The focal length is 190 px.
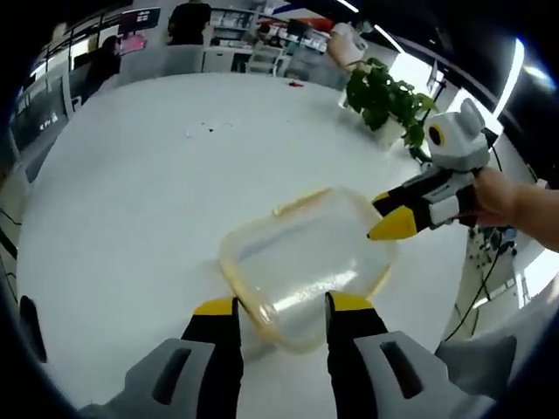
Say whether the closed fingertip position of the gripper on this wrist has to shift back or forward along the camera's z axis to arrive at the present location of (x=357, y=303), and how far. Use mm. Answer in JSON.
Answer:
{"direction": "back", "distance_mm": 39}

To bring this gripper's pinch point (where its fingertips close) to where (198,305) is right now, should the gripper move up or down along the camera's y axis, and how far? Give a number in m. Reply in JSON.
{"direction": "down", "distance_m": 0.046}

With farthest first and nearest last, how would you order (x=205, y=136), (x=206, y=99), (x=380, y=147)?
(x=380, y=147)
(x=206, y=99)
(x=205, y=136)

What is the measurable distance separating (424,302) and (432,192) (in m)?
0.224

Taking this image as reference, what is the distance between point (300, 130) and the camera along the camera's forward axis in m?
0.436

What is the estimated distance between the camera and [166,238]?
18.4cm

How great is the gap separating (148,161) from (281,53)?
114.34 inches

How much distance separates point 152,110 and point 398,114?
2.457ft

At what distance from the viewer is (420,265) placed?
27.5 cm

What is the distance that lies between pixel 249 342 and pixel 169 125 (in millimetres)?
419

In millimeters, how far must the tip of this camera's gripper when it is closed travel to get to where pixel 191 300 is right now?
105

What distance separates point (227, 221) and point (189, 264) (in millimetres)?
74

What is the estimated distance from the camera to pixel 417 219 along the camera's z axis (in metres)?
0.135

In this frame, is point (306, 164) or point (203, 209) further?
point (306, 164)

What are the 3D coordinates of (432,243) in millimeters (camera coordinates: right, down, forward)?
(353, 79, 330)

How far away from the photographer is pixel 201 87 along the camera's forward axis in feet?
1.609

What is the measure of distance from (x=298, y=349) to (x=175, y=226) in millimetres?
198

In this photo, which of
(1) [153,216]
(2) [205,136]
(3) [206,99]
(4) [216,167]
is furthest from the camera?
(3) [206,99]

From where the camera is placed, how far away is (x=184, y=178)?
0.245 metres

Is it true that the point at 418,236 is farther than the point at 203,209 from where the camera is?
Yes

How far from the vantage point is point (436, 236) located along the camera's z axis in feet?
1.164

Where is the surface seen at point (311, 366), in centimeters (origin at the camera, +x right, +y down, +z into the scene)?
(2.9, 16.4, 14.3)

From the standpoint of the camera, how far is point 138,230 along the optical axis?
0.176 m

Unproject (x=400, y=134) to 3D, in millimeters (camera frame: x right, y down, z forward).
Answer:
(404, -264, 512)

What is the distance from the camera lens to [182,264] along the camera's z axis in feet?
0.572

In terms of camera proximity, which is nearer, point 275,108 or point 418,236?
point 418,236

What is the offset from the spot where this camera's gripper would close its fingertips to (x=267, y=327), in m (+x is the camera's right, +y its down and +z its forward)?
(-0.013, 0.063, 0.030)
